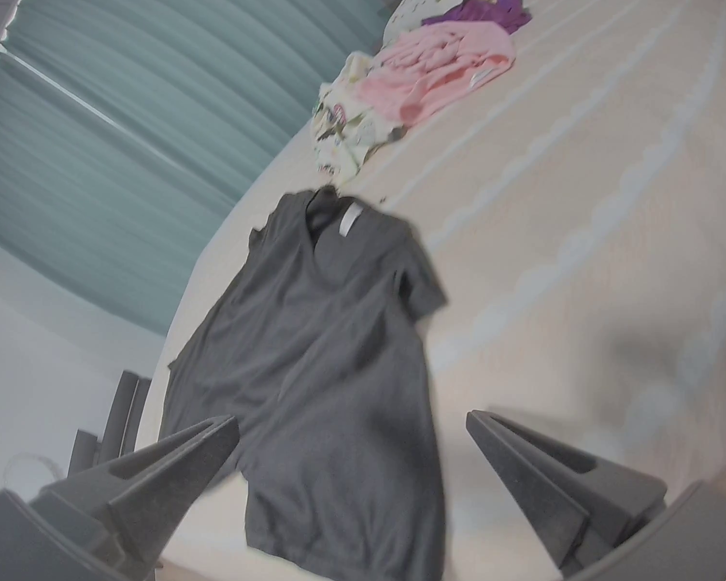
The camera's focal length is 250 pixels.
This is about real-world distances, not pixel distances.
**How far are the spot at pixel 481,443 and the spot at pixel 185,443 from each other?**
Approx. 102 mm.

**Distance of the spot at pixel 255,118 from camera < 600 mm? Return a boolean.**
False

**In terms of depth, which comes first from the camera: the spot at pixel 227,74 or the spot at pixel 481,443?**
The spot at pixel 481,443.

